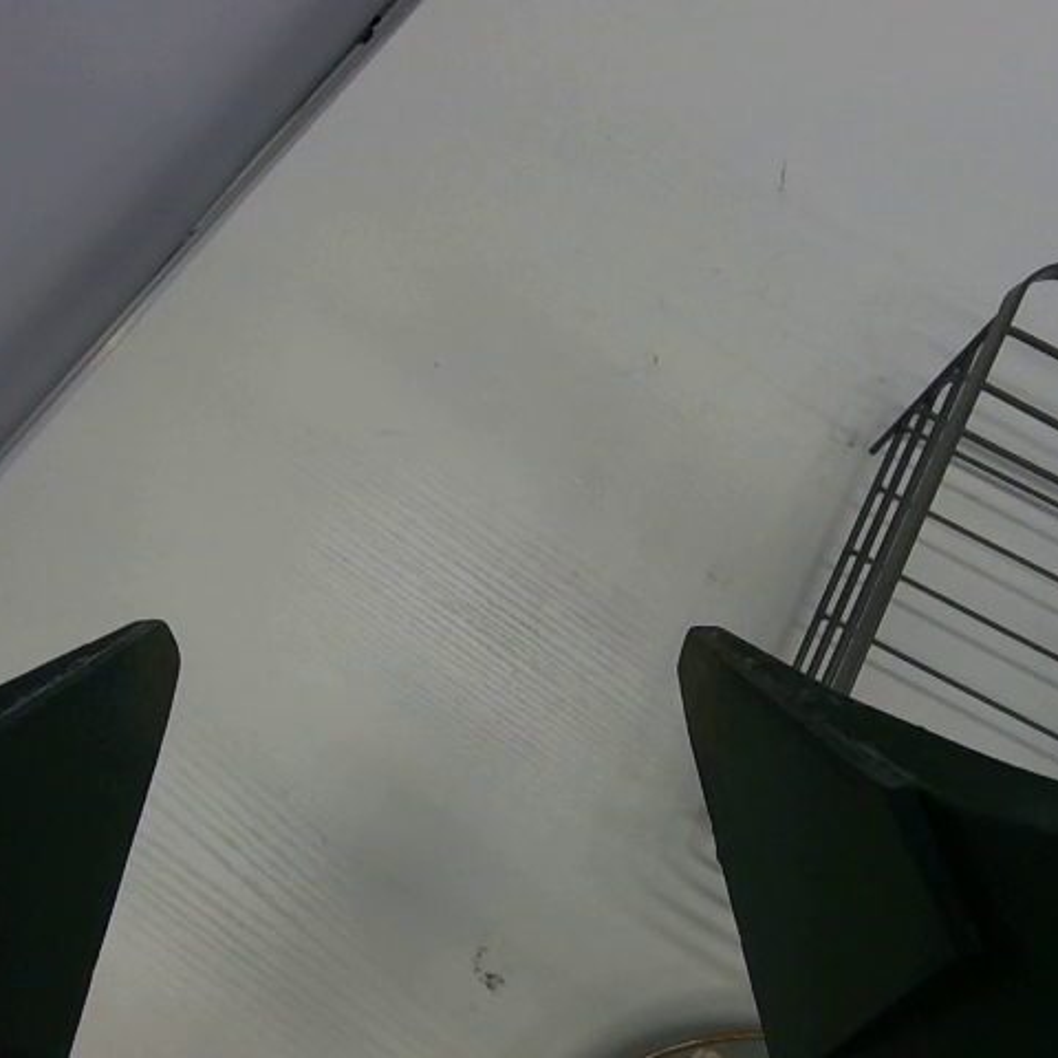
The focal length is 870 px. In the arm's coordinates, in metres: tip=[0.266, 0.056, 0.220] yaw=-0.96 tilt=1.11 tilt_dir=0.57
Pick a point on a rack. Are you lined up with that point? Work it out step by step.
Rack: pixel (933, 463)
Where the gripper would land if lowered vertically: (406, 699)
Error right in the picture: about 0.164 m
Error up in the picture: about 0.070 m
Picture right, in the arm's axes = (cos(yaw), sin(yaw)) = (cos(-0.96), sin(-0.96)) = (0.574, -0.819)
Picture up, in the arm's axes = (-sin(yaw), cos(yaw)) = (0.819, 0.574)
Move = error right * picture right + error up * picture up = 0.164 * (0.574, -0.819) + 0.070 * (0.819, 0.574) = (0.151, -0.094) m
New position = tip + move = (0.266, 0.056) + (0.151, -0.094) = (0.417, -0.038) m
Distance to move = sqrt(0.151^2 + (-0.094)^2) = 0.178 m
Lined up (within 0.02 m)? 0.178 >= 0.02, so no
